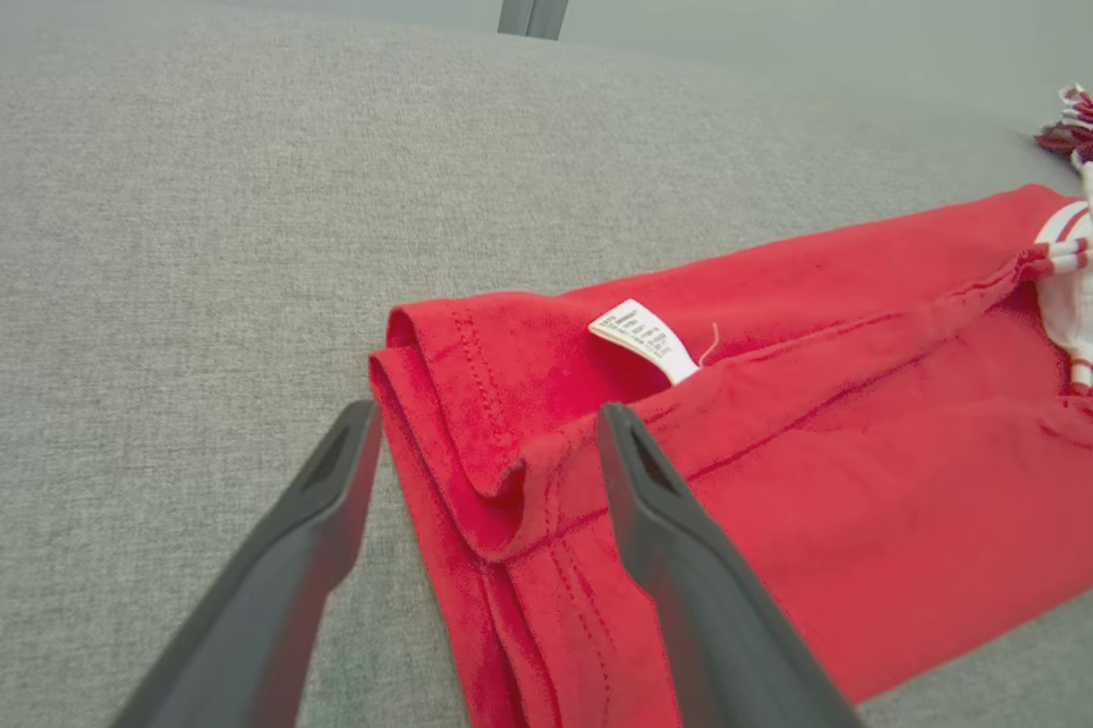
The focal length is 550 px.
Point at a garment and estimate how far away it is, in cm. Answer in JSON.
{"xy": [932, 491], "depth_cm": 18.2}
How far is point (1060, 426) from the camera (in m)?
0.209
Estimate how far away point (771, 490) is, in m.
0.170
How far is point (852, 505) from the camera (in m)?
0.170
